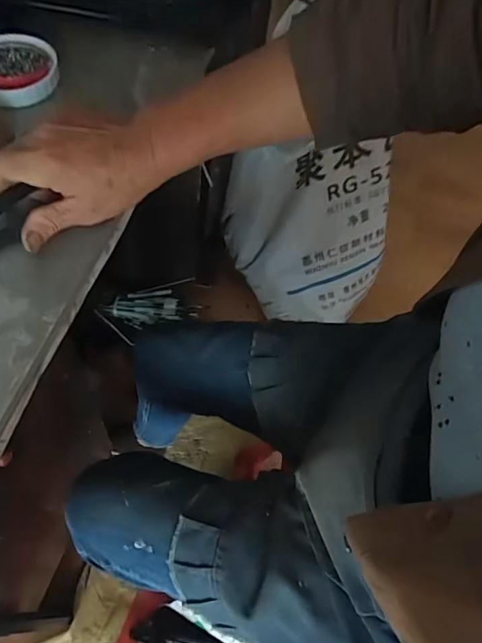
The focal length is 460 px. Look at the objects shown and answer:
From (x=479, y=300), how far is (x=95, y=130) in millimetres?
287

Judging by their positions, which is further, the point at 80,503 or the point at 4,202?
the point at 80,503

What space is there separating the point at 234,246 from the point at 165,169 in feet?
3.240

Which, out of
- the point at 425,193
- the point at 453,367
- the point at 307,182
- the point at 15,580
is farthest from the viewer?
the point at 425,193

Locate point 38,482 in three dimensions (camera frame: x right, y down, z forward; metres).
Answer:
(-0.465, 0.368, 0.962)

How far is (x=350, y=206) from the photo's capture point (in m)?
1.169

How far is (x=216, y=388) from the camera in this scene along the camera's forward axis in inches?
23.09

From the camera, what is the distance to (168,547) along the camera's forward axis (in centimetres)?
41.6

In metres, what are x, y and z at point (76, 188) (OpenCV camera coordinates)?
(-0.125, -0.096, 0.360)

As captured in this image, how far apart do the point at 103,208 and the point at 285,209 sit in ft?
2.731

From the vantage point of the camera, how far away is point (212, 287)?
1314mm

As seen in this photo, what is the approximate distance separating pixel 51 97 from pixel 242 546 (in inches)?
19.32

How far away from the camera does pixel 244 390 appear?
0.573 metres

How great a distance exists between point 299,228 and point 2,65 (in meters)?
0.777

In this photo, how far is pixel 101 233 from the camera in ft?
1.329

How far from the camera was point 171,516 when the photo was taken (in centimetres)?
42.7

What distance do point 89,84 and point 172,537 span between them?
0.479 meters

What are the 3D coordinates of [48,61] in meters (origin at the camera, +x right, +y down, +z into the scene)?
(-0.197, -0.254, 0.504)

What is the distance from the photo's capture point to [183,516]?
42.4 centimetres

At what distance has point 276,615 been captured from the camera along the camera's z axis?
0.373 metres

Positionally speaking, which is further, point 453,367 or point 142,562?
point 142,562

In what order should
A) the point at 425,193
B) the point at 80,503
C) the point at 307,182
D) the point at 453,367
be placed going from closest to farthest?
the point at 453,367
the point at 80,503
the point at 307,182
the point at 425,193

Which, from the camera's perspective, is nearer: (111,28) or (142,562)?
(142,562)
